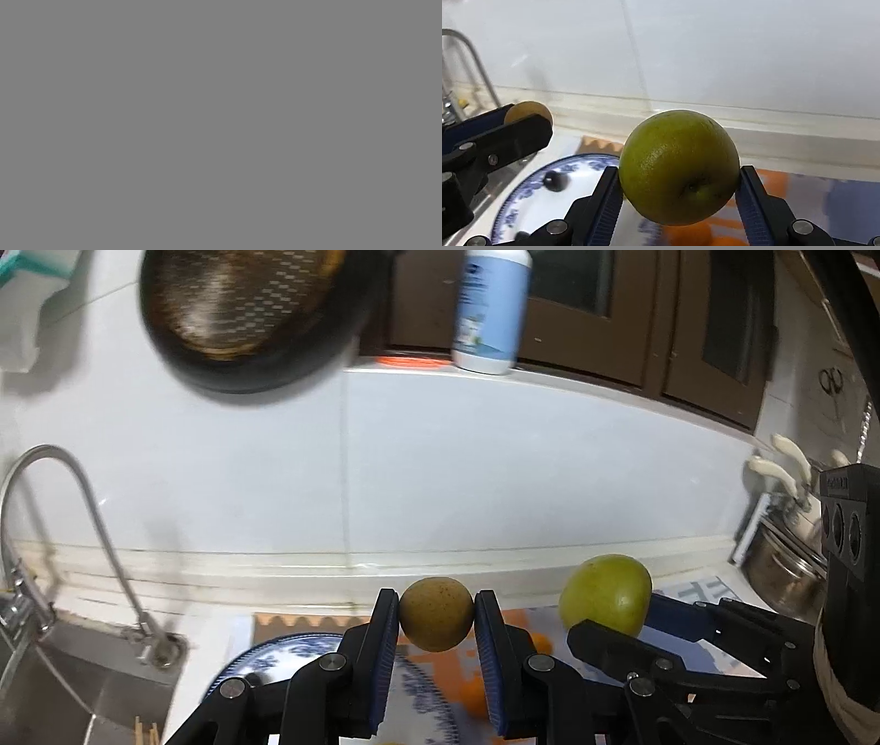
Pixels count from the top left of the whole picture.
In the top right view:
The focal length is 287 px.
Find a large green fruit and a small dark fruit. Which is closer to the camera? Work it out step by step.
Large green fruit: pixel (680, 167), depth ≈ 9.3 cm
Small dark fruit: pixel (554, 181), depth ≈ 32.8 cm
Compare the depths: 9.3 < 32.8
Closer: large green fruit
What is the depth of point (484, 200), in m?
0.353
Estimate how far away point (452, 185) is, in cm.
7.1
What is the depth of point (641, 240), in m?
0.255
